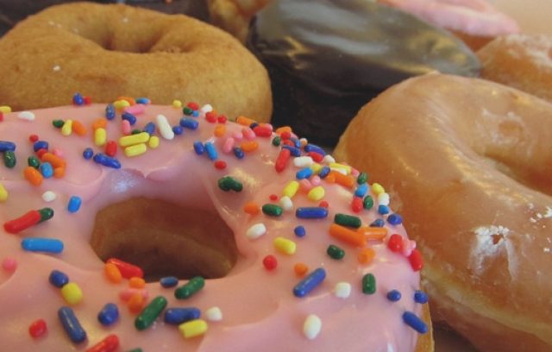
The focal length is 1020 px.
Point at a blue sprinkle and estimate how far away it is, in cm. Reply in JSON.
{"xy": [42, 245], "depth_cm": 17.8}
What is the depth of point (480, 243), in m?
0.227
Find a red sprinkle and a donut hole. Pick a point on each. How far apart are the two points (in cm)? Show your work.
Red sprinkle: at (127, 268), depth ≈ 18.3 cm
Donut hole: at (164, 238), depth ≈ 22.5 cm
Gap across the image ≈ 0.4 cm
Depth gap = 22.5 - 18.3 = 4.2 cm
Straight-line distance = √(gap across the image² + depth gap²) = √(0.4² + 4.2²) = 4.2 cm
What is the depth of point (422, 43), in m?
0.330
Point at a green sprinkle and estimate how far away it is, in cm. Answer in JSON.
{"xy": [150, 313], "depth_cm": 16.9}
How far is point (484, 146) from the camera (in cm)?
27.5
